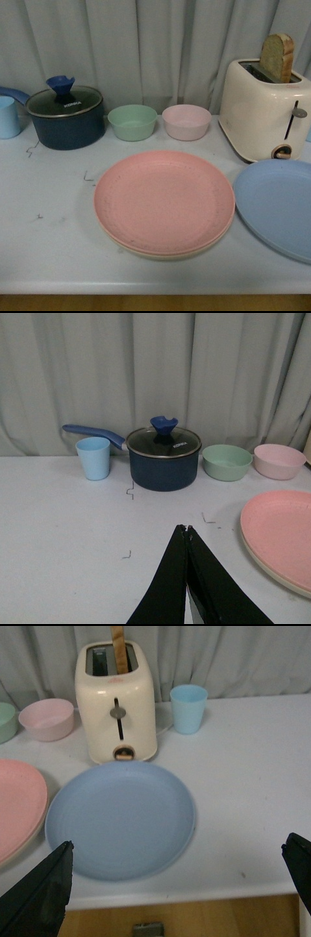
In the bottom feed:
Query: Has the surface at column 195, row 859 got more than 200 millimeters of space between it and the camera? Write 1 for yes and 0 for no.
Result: 1
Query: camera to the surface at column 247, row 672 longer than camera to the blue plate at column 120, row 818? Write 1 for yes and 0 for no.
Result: 1
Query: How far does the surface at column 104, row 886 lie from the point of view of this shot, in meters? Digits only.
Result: 0.343
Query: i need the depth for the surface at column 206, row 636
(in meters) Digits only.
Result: 0.528
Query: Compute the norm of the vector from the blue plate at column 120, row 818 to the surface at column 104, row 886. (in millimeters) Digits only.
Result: 109
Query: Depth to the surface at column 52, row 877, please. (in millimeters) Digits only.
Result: 84
